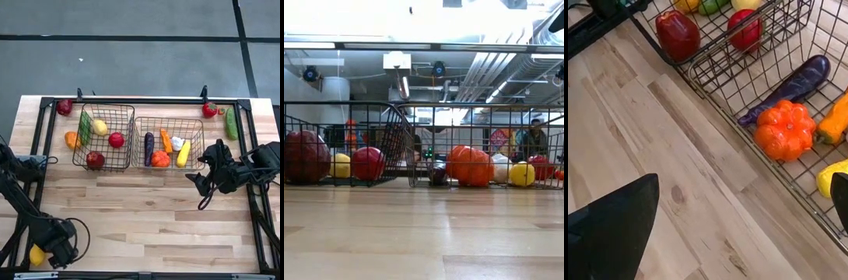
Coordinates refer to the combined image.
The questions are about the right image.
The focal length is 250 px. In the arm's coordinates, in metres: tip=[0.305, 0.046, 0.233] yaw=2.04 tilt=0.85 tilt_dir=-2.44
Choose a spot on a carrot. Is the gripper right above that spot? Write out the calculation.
Carrot: pixel (844, 109)
Spot straight below the gripper: (783, 238)
Gap right in the picture ≈ 0.100 m
Gap up in the picture ≈ 0.159 m
Picture right, in the arm's axes = (cos(yaw), sin(yaw)) = (cos(2.04), sin(2.04)) = (-0.452, 0.892)
Picture up, in the arm's axes = (-sin(yaw), cos(yaw)) = (-0.892, -0.452)
Move = gap right × picture right + gap up × picture up = 0.100 × (-0.452, 0.892) + 0.159 × (-0.892, -0.452) = (-0.187, 0.017) m
Target = tip + move = (0.305, 0.046) + (-0.187, 0.017) = (0.118, 0.063) m
Length of the move = √((-0.187)² + 0.017²) = 0.188 m
Lined up (within 0.02 m)? 0.188 ≥ 0.02, so no
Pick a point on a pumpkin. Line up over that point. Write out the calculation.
Pumpkin: pixel (785, 130)
Spot straight below the gripper: (783, 238)
Gap right in the picture ≈ 0.018 m
Gap up in the picture ≈ 0.124 m
Picture right, in the arm's axes = (cos(yaw), sin(yaw)) = (cos(2.04), sin(2.04)) = (-0.452, 0.892)
Picture up, in the arm's axes = (-sin(yaw), cos(yaw)) = (-0.892, -0.452)
Move = gap right × picture right + gap up × picture up = 0.018 × (-0.452, 0.892) + 0.124 × (-0.892, -0.452) = (-0.119, -0.040) m
Target = tip + move = (0.305, 0.046) + (-0.119, -0.040) = (0.186, 0.006) m
Length of the move = √((-0.119)² + (-0.040)²) = 0.126 m
Lined up already (within 0.02 m)? 0.126 ≥ 0.02, so no
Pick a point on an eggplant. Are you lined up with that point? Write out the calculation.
Eggplant: pixel (788, 88)
Spot straight below the gripper: (783, 238)
Gap right in the picture ≈ 0.030 m
Gap up in the picture ≈ 0.206 m
Picture right, in the arm's axes = (cos(yaw), sin(yaw)) = (cos(2.04), sin(2.04)) = (-0.452, 0.892)
Picture up, in the arm's axes = (-sin(yaw), cos(yaw)) = (-0.892, -0.452)
Move = gap right × picture right + gap up × picture up = 0.030 × (-0.452, 0.892) + 0.206 × (-0.892, -0.452) = (-0.197, -0.066) m
Target = tip + move = (0.305, 0.046) + (-0.197, -0.066) = (0.108, -0.020) m
Length of the move = √((-0.197)² + (-0.066)²) = 0.208 m
Lined up (within 0.02 m)? 0.208 ≥ 0.02, so no
